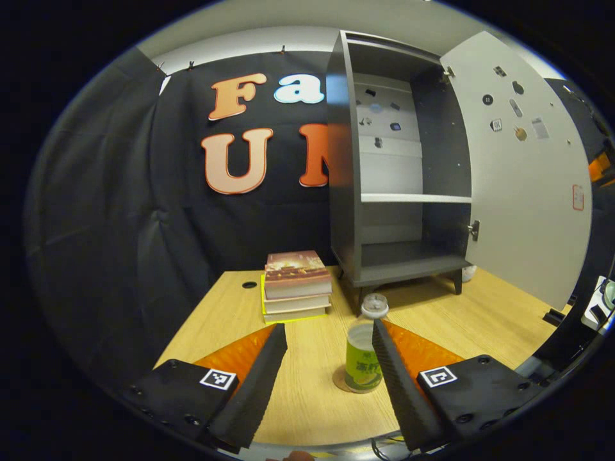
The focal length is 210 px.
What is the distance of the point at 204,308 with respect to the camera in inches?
21.36

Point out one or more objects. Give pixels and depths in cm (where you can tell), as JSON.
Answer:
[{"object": "light wooden desk", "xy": [482, 320], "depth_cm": 34.5}, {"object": "small grey open cabinet", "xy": [395, 192]}]

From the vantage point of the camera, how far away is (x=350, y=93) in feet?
1.188

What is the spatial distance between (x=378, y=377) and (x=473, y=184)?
572 mm

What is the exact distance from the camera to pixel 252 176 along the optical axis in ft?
2.729

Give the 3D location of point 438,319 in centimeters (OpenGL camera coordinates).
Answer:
(33.8, -26.9, -41.0)

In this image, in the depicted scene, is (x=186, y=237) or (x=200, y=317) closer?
(x=200, y=317)

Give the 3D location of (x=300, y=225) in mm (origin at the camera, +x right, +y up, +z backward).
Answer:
(-32, 23, -876)

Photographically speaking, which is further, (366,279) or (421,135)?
(421,135)

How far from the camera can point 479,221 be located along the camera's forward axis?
40.4cm

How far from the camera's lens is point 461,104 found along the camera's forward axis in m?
0.374

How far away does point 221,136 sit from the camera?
2.557ft

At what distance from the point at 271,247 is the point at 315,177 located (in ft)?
1.298

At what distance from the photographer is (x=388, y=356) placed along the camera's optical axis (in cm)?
8.9

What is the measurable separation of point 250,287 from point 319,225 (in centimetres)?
40.8

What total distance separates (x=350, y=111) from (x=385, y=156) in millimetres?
364

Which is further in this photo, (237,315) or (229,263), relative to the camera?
(229,263)

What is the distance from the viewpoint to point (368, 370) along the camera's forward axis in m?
0.202
